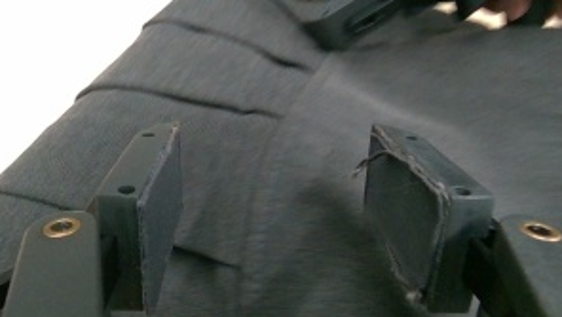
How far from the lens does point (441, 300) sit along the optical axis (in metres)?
0.080

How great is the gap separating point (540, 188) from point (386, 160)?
93mm

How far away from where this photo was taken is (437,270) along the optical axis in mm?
78

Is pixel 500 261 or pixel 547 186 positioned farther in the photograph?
pixel 547 186

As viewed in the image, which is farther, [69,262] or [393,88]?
[393,88]

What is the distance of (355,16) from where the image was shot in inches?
7.75

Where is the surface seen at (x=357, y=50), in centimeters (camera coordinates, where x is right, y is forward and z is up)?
(4.0, 22.0, 5.7)

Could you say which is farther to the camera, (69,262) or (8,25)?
(8,25)

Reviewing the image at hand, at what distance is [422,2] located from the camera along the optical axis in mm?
194

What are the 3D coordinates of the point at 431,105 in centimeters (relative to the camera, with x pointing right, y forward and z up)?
(7.0, 19.8, 2.5)

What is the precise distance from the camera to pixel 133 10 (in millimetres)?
248

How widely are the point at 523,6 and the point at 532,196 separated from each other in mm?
107

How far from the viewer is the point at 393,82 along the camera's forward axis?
0.208 metres

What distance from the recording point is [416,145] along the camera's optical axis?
3.79 inches

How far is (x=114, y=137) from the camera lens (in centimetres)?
15.3

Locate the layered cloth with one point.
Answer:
[238,99]

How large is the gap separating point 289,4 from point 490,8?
10.1 cm

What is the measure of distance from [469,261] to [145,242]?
0.057 meters
